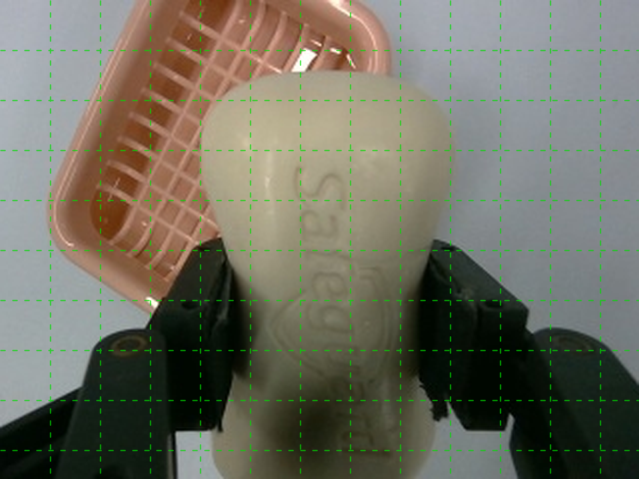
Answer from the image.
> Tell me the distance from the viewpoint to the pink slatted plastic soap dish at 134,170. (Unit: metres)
0.159
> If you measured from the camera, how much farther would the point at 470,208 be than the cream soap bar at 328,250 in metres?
0.094
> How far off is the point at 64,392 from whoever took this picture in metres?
0.191
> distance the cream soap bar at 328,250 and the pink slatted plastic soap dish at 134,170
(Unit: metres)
0.119
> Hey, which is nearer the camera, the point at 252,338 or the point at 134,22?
point at 252,338
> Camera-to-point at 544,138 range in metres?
0.158
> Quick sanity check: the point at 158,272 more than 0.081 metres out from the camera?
Yes
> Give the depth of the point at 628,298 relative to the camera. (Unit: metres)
0.160
